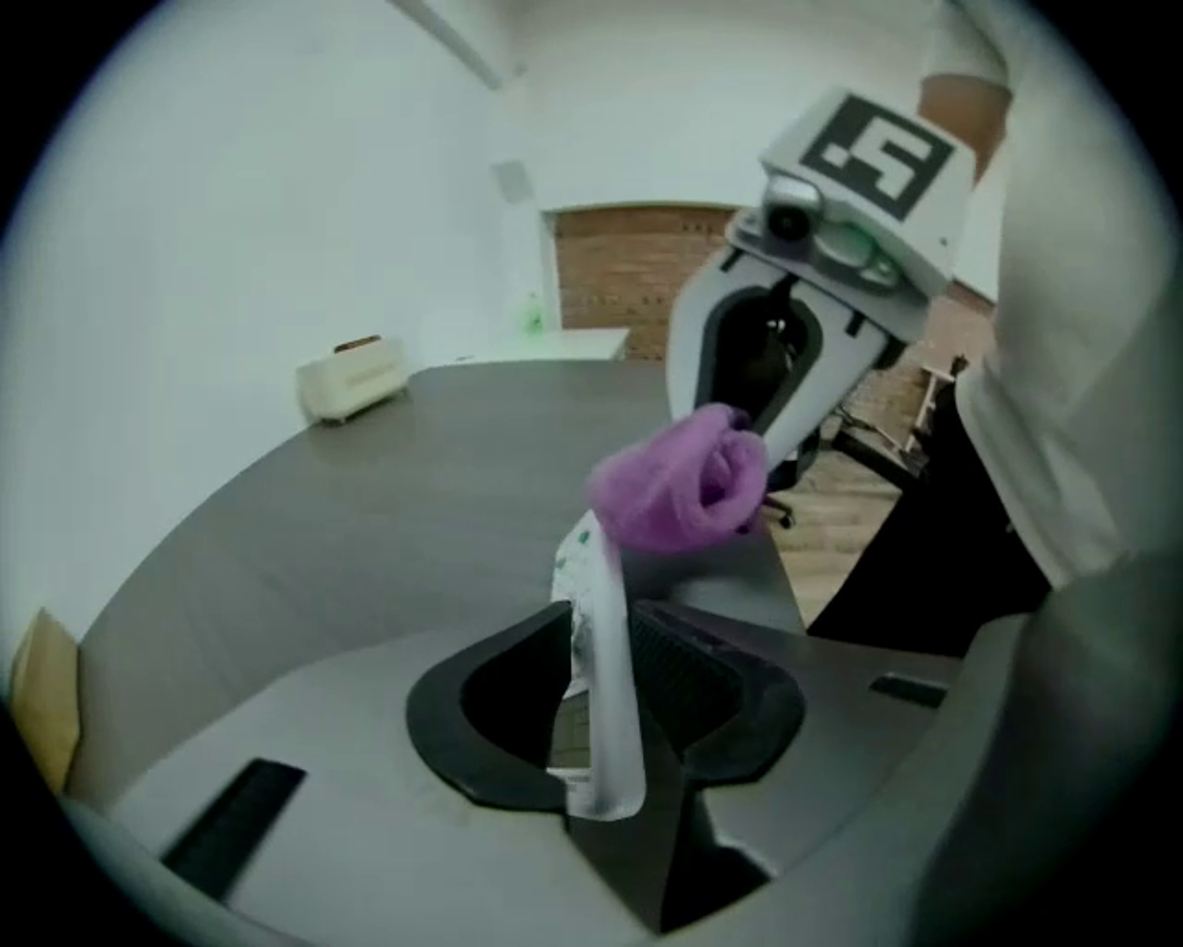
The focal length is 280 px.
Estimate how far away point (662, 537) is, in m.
0.10
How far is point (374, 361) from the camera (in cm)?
45.0
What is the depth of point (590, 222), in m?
1.22
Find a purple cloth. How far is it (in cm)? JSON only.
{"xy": [679, 491], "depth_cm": 9.1}
